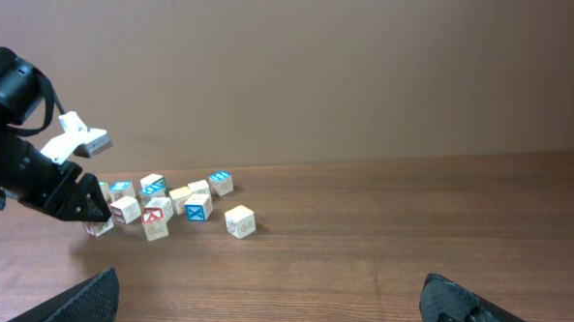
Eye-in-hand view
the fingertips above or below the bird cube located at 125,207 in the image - below
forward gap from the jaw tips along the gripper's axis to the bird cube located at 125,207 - 33.5 cm
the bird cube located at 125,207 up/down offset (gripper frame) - 17.3 cm down
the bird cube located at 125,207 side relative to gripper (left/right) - left
